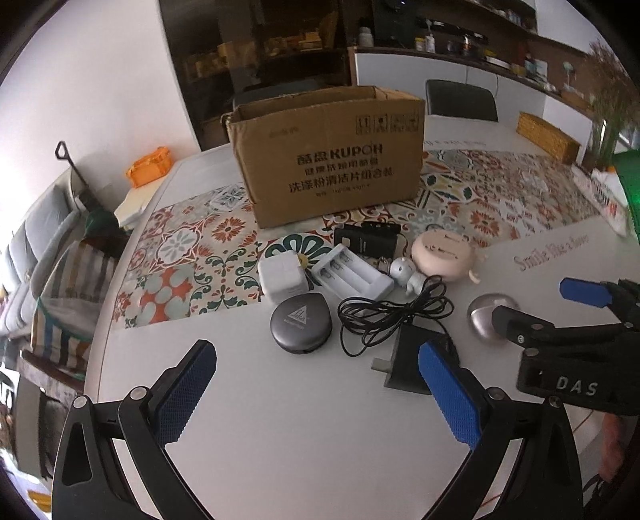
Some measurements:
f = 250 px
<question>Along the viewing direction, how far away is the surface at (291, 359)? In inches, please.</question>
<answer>Approx. 8.4 in</answer>
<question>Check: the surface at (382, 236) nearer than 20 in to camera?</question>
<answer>Yes</answer>
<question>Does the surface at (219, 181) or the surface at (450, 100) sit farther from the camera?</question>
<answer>The surface at (450, 100)</answer>
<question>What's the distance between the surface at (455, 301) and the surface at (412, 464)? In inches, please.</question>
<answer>Approx. 6.5 in</answer>
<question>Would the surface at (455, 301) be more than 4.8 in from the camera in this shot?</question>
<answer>Yes</answer>
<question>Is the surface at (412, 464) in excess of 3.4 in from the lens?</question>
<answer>Yes</answer>
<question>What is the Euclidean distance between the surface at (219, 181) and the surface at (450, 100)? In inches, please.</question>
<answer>Approx. 32.9 in</answer>
